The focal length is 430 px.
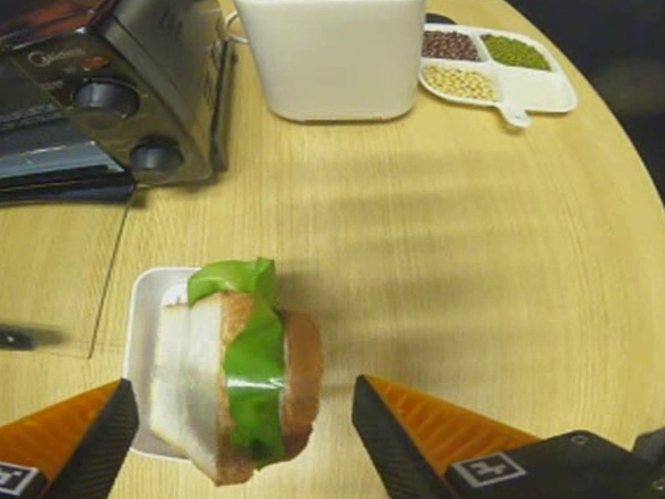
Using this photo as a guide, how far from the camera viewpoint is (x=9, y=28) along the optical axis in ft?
0.524

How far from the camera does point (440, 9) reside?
427 mm

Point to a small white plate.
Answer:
(145, 350)

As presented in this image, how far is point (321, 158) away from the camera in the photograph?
0.336 metres

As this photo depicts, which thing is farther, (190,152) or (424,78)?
(424,78)

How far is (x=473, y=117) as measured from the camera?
13.72 inches

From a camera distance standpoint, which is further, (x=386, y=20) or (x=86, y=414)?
(x=386, y=20)

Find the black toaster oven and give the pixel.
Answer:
(20, 87)

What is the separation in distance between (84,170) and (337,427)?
29.0cm

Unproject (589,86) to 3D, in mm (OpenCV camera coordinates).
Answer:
(279, -186, 359)

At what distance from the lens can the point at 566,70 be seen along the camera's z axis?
37.0 centimetres

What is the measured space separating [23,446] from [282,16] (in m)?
0.279

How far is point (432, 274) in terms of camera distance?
29.0cm

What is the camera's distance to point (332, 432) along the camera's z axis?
0.247 meters

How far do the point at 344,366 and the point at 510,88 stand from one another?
30.6 centimetres

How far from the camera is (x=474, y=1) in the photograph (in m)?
0.435

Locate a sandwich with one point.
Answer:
(241, 377)

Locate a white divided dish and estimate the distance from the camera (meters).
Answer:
[507, 74], 0.352 meters

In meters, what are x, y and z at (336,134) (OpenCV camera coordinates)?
(0.006, -0.108, 0.346)

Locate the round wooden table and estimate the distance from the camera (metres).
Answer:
[441,252], 0.297 metres

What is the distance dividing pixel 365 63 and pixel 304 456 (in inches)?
11.81

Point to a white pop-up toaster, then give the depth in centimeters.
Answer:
[328, 24], 24.0 centimeters

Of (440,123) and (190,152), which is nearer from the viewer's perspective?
(190,152)
